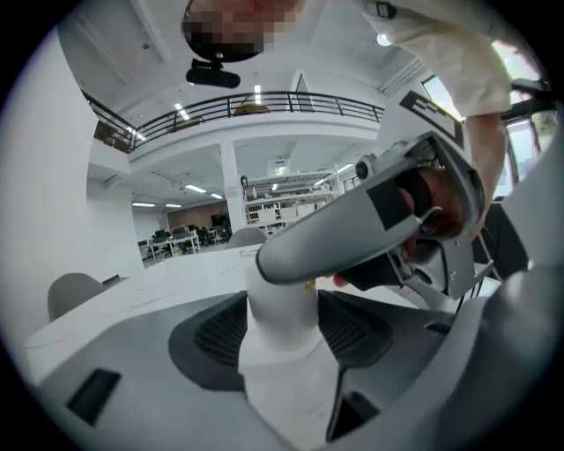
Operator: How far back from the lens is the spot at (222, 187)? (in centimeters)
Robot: About 525.8 centimeters.
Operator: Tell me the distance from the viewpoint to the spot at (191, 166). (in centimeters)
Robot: About 302.9 centimeters.
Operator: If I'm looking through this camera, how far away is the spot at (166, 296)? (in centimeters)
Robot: About 21.3 centimeters.
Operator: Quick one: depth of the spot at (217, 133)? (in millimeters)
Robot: About 2049 millimeters.
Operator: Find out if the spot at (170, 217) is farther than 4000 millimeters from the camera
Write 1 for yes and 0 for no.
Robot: 1
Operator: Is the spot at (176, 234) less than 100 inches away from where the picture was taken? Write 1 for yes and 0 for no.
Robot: 0
